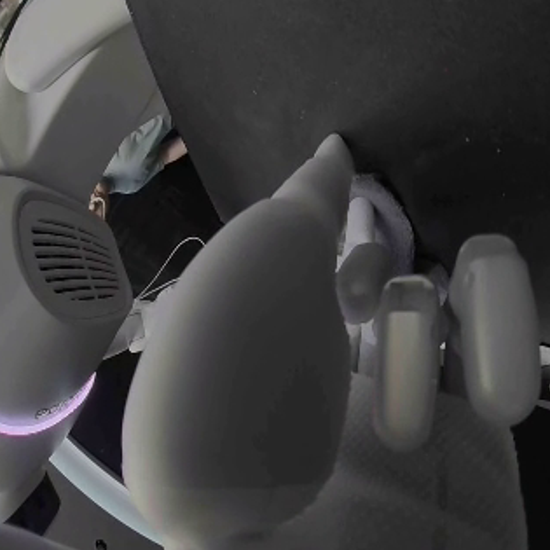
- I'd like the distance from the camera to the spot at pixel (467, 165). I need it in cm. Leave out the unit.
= 6.3
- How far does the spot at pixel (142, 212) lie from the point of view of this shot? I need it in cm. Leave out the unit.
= 135.9
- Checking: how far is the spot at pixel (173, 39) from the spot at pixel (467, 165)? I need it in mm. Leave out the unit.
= 172
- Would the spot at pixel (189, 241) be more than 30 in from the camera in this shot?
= yes
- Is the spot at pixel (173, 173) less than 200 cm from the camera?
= yes
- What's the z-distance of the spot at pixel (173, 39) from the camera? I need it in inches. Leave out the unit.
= 4.6
